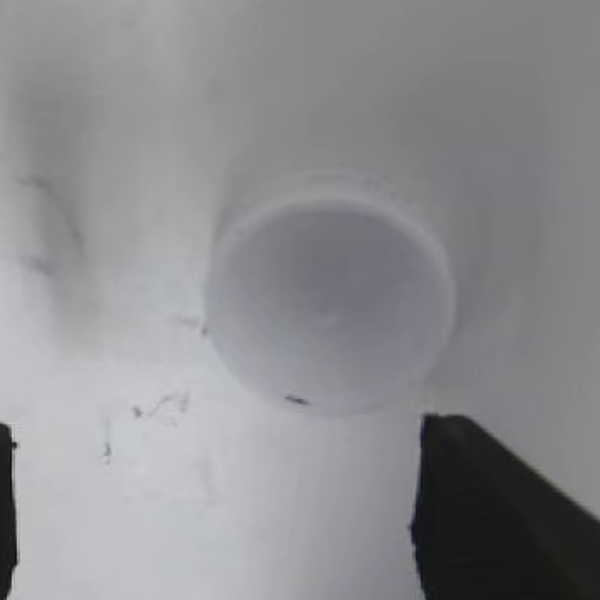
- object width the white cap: 0.038 m
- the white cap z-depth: 0.128 m
